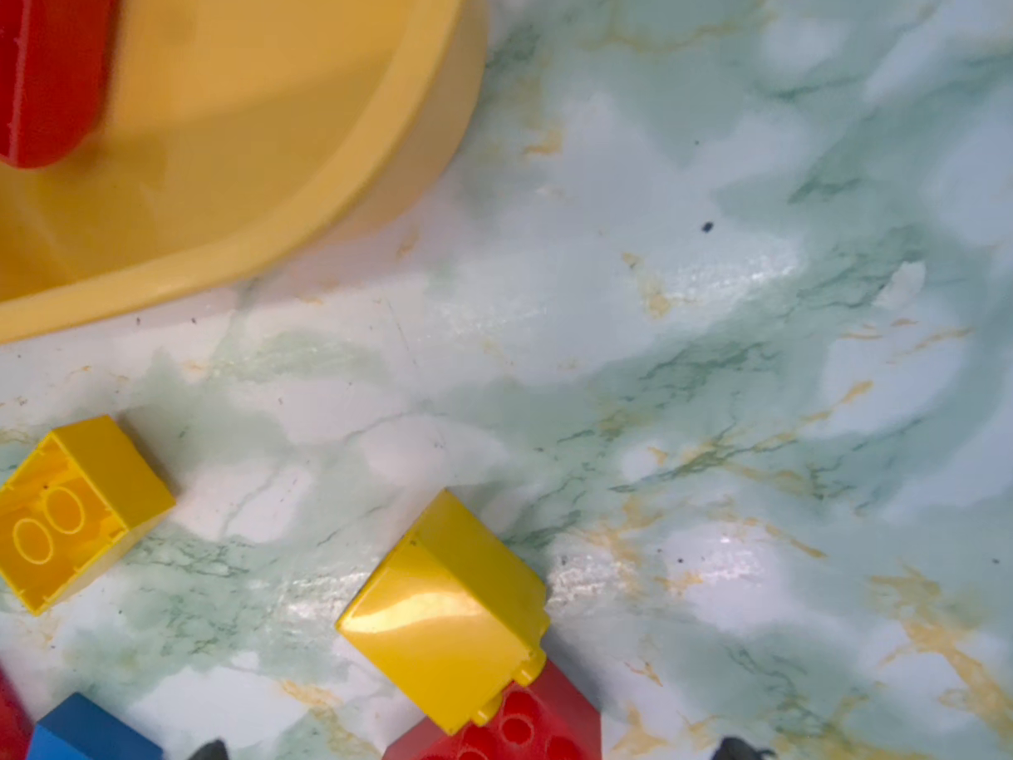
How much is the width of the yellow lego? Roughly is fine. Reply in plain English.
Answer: That'd be about 4 centimetres.
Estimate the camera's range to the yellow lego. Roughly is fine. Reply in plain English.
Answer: The depth is 13 centimetres.
